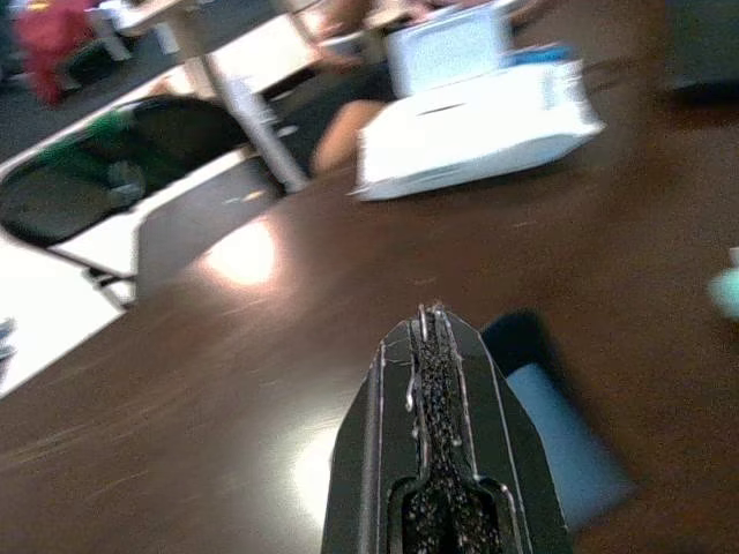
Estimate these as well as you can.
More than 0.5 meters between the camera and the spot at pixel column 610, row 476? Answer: nope
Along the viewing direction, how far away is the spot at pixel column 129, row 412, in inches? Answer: 12.9 inches
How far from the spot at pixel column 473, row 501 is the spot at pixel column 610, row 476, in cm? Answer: 18.0 centimeters
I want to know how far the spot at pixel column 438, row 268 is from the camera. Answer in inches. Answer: 12.5 inches
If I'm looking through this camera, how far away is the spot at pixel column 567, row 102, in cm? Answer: 33.7 centimeters
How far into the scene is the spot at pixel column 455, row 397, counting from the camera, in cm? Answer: 7.6 centimeters
